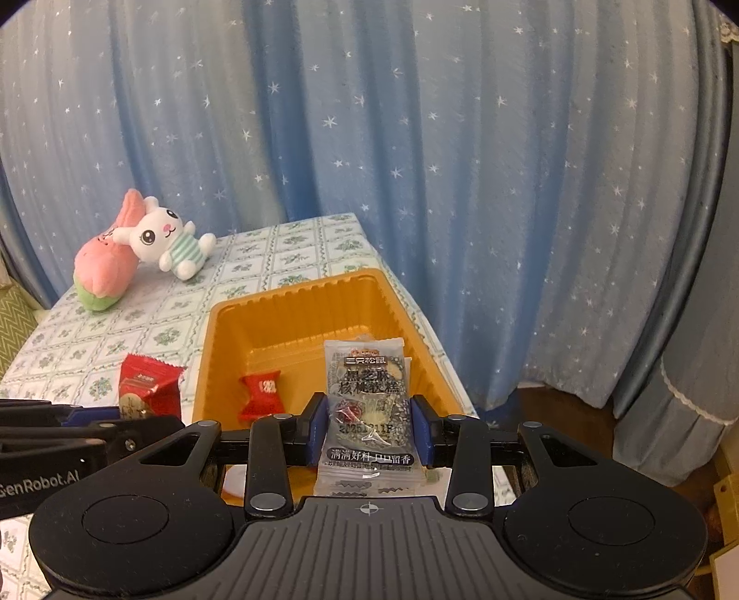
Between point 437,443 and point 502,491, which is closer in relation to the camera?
point 437,443

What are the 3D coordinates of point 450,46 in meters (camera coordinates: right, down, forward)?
(0.172, -0.569, 0.540)

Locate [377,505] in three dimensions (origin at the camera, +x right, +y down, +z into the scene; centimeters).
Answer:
(0.2, 3.4, 5.8)

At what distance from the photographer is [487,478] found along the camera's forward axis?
2.55 inches

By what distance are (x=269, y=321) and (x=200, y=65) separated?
69.3 centimetres

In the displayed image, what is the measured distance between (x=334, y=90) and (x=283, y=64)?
0.146 m

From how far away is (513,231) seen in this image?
0.746 meters

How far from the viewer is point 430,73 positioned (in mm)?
593

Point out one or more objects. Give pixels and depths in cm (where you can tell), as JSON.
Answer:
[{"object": "red candy", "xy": [260, 393], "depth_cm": 32.7}, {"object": "red packet", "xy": [148, 386], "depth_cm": 14.5}, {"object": "clear grey sesame-cake packet", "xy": [365, 369]}, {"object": "tray", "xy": [296, 296], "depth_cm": 40.3}]

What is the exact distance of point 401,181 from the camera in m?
0.781

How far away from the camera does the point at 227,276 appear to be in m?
0.574

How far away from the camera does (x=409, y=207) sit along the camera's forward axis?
82.0 cm

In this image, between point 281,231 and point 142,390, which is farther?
point 281,231

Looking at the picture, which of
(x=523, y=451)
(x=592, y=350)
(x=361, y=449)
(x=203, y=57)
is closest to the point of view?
(x=523, y=451)

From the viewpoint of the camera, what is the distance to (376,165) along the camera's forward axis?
2.415 ft

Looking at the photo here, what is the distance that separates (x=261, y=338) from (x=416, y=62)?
2.134ft

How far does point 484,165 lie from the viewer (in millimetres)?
693

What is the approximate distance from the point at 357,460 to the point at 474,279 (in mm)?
829
